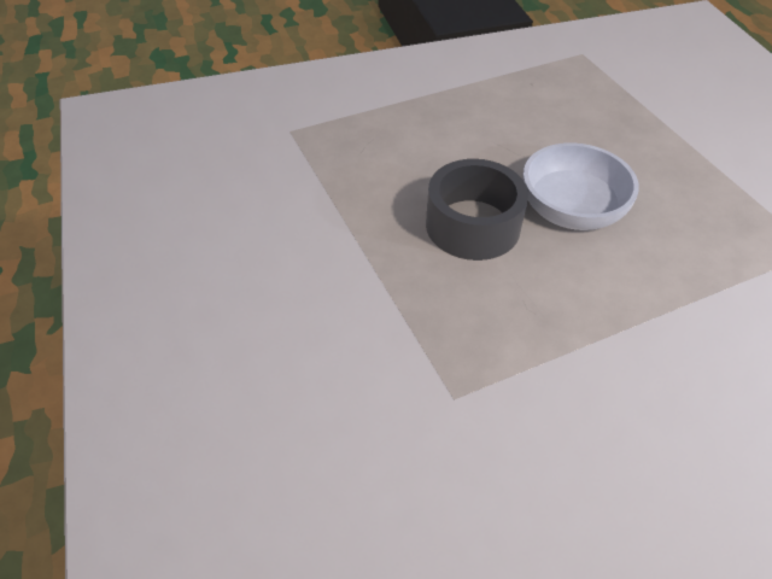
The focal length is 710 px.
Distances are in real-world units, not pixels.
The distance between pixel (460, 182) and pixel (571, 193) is 4.9 inches.
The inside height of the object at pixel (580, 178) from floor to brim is 1.0 inches.
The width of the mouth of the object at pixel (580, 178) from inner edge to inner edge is 4.2 inches.
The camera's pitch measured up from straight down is 41 degrees.
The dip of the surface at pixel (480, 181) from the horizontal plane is 90 degrees.
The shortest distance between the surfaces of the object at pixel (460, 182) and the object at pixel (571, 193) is 0.4 inches.
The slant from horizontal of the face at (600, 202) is 0 degrees.
